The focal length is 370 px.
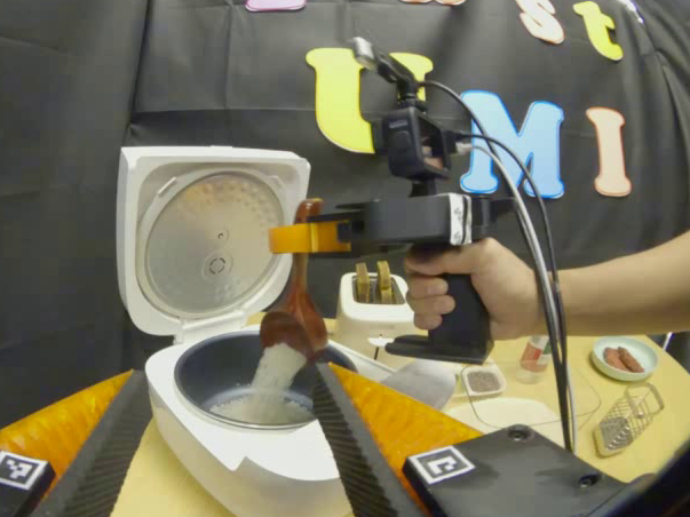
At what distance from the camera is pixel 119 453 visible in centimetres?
8.8

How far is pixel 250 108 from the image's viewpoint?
3.019ft

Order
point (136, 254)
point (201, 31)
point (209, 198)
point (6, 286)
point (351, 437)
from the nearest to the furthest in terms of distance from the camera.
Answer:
point (351, 437)
point (136, 254)
point (209, 198)
point (6, 286)
point (201, 31)

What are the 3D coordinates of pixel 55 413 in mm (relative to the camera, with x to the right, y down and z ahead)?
(-87, 64, 82)

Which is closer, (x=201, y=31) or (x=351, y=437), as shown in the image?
(x=351, y=437)

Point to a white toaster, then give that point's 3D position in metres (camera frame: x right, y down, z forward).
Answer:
[372, 315], at (0.050, 0.108, 0.615)

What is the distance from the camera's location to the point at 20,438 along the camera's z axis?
0.063 m

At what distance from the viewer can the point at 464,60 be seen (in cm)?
91.3

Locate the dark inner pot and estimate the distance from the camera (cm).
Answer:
[234,372], 45.5 cm

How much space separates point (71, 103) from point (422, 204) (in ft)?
2.988

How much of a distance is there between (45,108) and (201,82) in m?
0.468

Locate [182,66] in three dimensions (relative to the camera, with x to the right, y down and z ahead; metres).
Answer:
(-0.446, -0.649, 0.862)

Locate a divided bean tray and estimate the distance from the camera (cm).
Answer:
(481,380), 67.5 cm

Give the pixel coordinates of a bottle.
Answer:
(534, 352)

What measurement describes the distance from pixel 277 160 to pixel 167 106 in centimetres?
73.4

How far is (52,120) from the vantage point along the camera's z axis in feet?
1.946

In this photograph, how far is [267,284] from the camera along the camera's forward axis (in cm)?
54.6

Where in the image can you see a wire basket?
[623, 418]

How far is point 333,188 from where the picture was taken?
993 millimetres

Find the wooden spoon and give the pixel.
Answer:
(295, 315)

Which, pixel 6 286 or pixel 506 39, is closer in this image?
pixel 6 286

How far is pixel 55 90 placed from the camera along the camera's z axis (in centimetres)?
57.6

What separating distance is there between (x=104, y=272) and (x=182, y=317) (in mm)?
615
